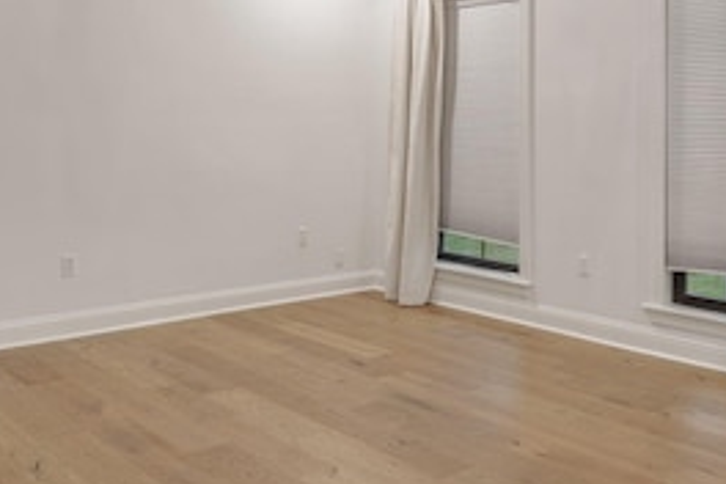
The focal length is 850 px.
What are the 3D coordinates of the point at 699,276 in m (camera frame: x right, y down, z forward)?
(1.82, 0.17, 4.62)

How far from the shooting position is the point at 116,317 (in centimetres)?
513

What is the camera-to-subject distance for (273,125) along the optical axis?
5.75m

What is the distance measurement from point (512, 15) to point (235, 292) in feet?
8.35

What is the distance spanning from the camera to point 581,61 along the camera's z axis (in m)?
4.81

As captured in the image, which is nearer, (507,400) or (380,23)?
(507,400)

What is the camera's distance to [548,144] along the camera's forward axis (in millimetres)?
5043

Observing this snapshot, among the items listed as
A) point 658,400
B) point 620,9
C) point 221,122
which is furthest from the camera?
point 221,122

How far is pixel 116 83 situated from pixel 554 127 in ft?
8.63

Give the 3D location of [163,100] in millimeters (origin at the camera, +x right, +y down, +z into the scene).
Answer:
(-1241, -896, 5216)

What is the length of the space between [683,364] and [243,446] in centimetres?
237

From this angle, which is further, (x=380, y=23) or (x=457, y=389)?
(x=380, y=23)

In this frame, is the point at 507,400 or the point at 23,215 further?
the point at 23,215

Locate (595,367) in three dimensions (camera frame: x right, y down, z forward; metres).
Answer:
(1.18, 0.61, 4.40)

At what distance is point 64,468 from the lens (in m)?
3.13

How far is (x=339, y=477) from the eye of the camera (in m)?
3.07

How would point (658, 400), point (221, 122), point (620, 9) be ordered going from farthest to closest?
point (221, 122), point (620, 9), point (658, 400)

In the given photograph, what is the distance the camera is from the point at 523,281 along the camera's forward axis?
527cm

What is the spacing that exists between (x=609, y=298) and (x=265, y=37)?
2774 millimetres

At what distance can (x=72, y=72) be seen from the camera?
4835 mm

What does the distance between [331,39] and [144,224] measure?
188 centimetres

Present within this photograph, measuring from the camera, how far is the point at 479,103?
5.51m

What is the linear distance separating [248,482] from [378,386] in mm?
1172
